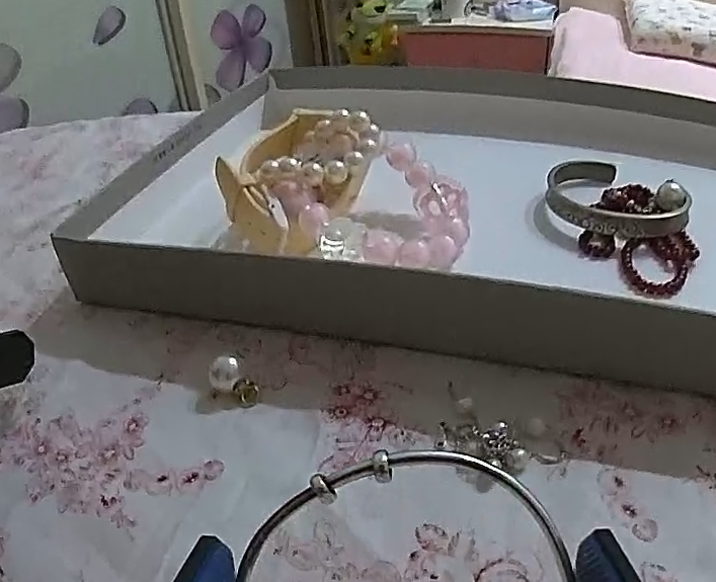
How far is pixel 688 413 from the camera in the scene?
16.8 centimetres

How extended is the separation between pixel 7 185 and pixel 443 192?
0.325 meters

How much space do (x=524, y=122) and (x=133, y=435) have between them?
26.0 centimetres

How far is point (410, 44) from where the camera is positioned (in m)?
1.840

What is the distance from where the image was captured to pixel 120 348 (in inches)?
8.96

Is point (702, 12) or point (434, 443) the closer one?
point (434, 443)

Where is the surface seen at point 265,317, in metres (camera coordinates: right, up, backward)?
(-0.032, -0.009, -0.219)

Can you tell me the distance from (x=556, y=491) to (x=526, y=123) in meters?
0.235

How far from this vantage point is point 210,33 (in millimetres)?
1609

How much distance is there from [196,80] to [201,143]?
1.369 metres

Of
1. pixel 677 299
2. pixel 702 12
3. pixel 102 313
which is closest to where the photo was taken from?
pixel 677 299

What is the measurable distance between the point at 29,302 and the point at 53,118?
109.0cm

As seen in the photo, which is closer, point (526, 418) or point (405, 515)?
point (405, 515)

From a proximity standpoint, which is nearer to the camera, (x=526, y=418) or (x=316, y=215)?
(x=526, y=418)

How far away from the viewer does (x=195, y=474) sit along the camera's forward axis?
17.4 cm

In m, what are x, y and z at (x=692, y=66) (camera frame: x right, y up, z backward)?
(0.831, 0.609, -1.370)

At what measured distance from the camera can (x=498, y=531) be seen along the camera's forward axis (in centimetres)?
14.7

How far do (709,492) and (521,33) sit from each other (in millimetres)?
1786

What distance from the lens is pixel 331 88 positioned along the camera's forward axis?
0.374 m

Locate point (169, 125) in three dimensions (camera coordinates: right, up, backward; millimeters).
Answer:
(-138, 124, -434)

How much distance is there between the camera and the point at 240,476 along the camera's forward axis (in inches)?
6.78

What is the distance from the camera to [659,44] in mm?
1429

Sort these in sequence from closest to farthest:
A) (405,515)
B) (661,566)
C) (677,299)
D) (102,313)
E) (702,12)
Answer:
(661,566) < (405,515) < (677,299) < (102,313) < (702,12)
